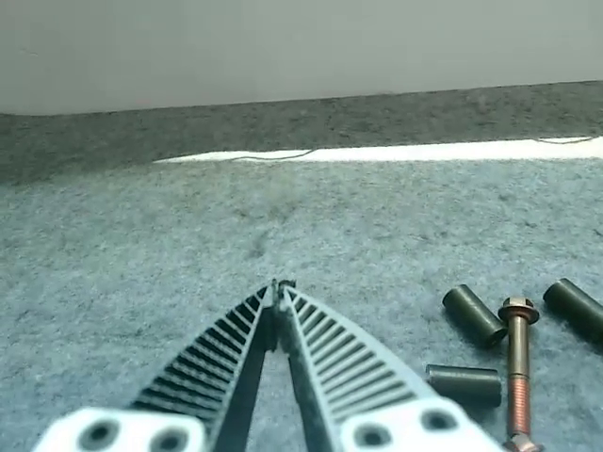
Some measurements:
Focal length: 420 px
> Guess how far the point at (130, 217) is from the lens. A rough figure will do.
about 35 centimetres
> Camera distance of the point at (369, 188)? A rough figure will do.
about 34 centimetres
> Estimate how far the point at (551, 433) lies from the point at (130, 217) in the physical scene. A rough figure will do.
about 32 centimetres
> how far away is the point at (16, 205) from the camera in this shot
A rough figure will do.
about 38 centimetres
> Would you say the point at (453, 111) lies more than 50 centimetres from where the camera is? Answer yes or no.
no
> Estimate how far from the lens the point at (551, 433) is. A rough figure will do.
about 20 centimetres
